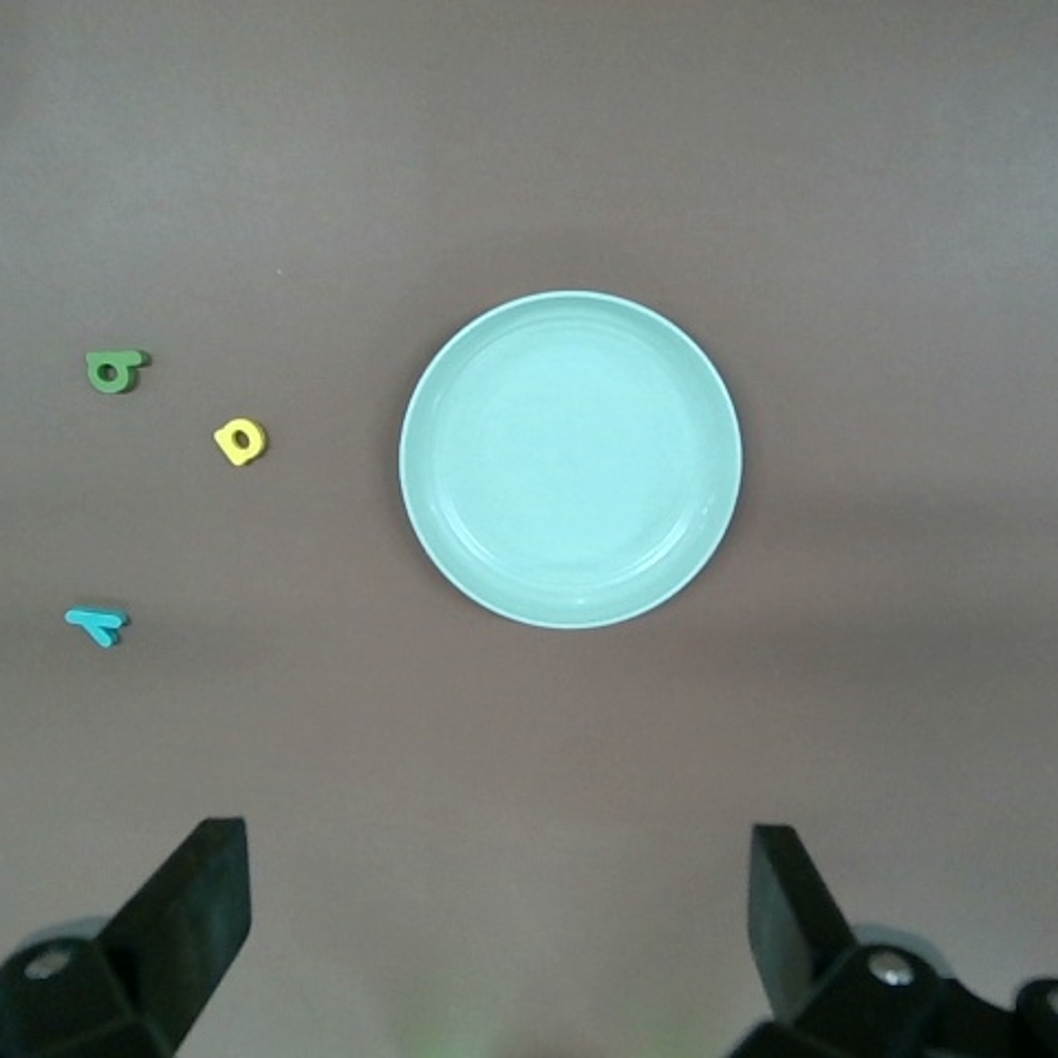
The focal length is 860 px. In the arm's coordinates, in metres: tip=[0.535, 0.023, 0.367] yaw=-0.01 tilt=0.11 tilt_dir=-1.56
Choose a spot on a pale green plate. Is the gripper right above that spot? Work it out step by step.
Pale green plate: pixel (571, 459)
Going straight down, the gripper lands at: (537, 492)
Error right in the picture ≈ 0.021 m
Error up in the picture ≈ 0.020 m
Picture right, in the arm's axes = (cos(yaw), sin(yaw)) = (cos(-0.01), sin(-0.01)) = (1.000, -0.010)
Picture up, in the arm's axes = (-sin(yaw), cos(yaw)) = (0.010, 1.000)
Move = error right * picture right + error up * picture up = 0.021 * (1.000, -0.010) + 0.020 * (0.010, 1.000) = (0.021, 0.020) m
Target = tip + move = (0.535, 0.023) + (0.021, 0.020) = (0.556, 0.043) m
Distance to move = sqrt(0.021^2 + 0.020^2) = 0.029 m
Lined up (within 0.02 m)? 0.029 >= 0.02, so no
